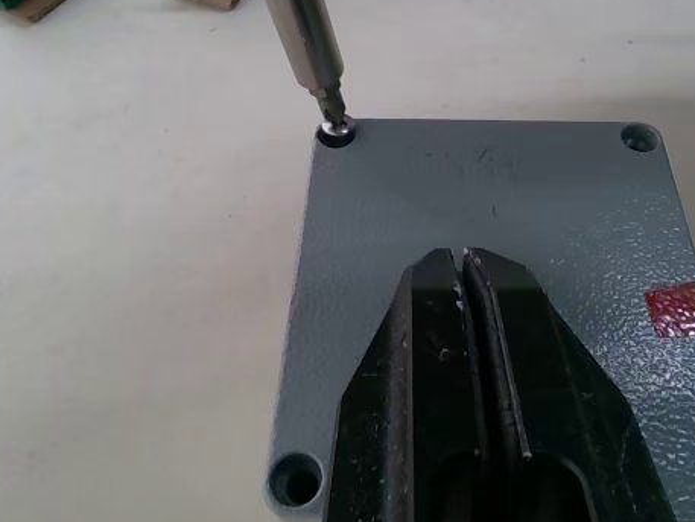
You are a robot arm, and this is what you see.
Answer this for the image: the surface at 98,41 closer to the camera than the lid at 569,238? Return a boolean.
false
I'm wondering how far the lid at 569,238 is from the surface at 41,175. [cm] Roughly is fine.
Roughly 17 centimetres.
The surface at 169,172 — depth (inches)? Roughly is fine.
8 inches, roughly.
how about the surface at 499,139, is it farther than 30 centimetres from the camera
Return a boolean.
false
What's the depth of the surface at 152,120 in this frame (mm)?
That's 208 millimetres.
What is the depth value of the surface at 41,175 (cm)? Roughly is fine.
Roughly 20 centimetres.
